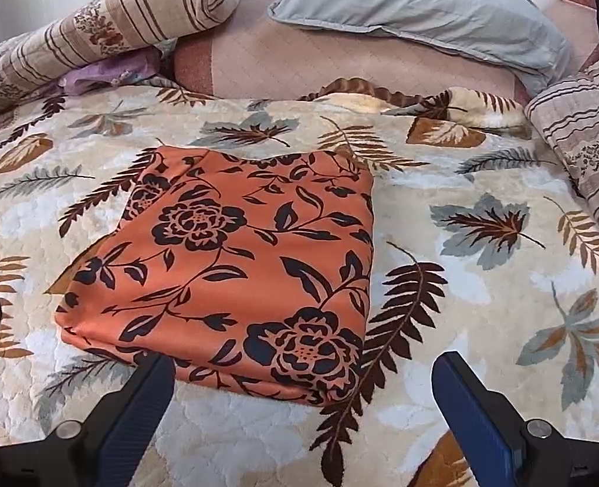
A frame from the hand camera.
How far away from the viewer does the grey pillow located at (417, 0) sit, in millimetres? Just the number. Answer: 492
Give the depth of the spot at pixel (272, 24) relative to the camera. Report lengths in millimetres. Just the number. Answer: 607
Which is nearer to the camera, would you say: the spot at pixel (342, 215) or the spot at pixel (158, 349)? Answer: spot at pixel (158, 349)
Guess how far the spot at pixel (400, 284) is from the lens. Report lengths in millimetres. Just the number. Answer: 330
